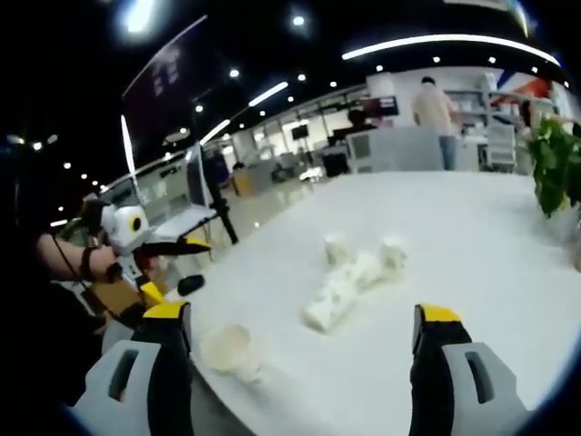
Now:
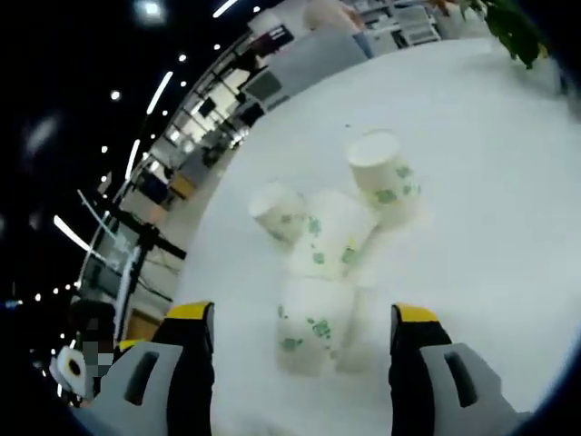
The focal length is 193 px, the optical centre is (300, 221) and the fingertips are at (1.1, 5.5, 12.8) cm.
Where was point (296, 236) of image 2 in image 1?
[341, 263]
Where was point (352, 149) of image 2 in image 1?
[388, 236]
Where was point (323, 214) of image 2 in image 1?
[359, 259]
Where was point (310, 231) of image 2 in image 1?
[350, 263]
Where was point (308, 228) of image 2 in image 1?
[349, 262]
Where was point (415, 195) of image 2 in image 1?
[405, 271]
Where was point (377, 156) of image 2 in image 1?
[394, 243]
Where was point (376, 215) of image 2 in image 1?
[381, 271]
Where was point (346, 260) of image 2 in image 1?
[358, 284]
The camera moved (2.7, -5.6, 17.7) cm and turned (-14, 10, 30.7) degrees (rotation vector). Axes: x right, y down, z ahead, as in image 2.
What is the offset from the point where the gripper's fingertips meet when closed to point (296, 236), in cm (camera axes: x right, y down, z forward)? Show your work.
Same point in image 1: (341, 263)
Lens distortion: small
With the camera's turn undone = (341, 263) rotated by (14, -10, -30.7) degrees = (311, 200)
Disparity in y = 200 - 236 = -36 px
Pixels from centre = 200 - 221 = -21 px
Depth = (focal length · move down - pixels from centre · move ahead) / disparity = (193 · (-5.6) - (-21) · 17.7) / (-36) = (-1080.8 - (-371.7)) / (-36) = -709.1 / (-36) = 19.7 cm
Right of the camera = (x - centre x) · depth / focal length = (296 - 300) · 19.7 / 193 = -0.4 cm
Down from the camera = (y - centre y) · depth / focal length = (236 - 221) · 19.7 / 193 = 1.5 cm
From the fingertips = (right, down, depth) - fingertips = (-0.4, 1.5, 19.7) - (1.1, 5.5, 12.8) = (-1.5, -4.0, 6.9) cm
Between the fingers? no
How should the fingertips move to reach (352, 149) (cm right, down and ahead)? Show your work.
Same point in image 1: (388, 236)
Lens distortion: too large to triangulate
Depth ≈ 16.0 cm
Right of the camera ≈ 4.7 cm
Down from the camera ≈ -6.4 cm
From the fingertips = (right, down, depth) - fingertips = (4.7, -6.4, 16.0) - (1.1, 5.5, 12.8) = (3.6, -11.9, 3.2) cm
Between the fingers? no
